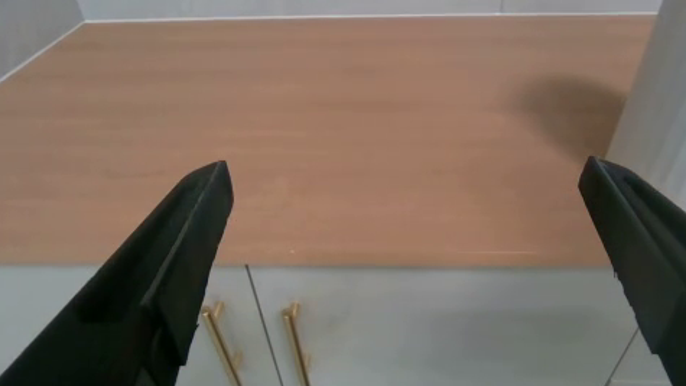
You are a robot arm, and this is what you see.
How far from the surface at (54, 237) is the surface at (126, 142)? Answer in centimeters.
16.5 cm

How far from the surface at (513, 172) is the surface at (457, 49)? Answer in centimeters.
34.7 cm

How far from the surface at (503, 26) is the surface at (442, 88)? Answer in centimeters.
28.9 cm

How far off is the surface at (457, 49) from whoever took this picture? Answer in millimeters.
778 mm

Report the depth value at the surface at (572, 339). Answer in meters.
0.519 m

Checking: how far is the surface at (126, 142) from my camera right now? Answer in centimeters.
59.7 cm

